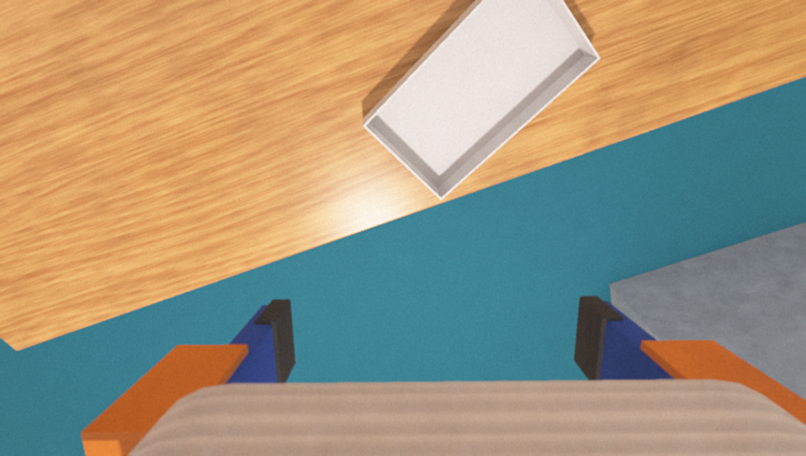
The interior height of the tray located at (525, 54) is 0.9 inches.
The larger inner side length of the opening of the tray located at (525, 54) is 6.5 inches.
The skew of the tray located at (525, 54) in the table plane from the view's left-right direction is 44°.
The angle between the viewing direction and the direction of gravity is 29°.
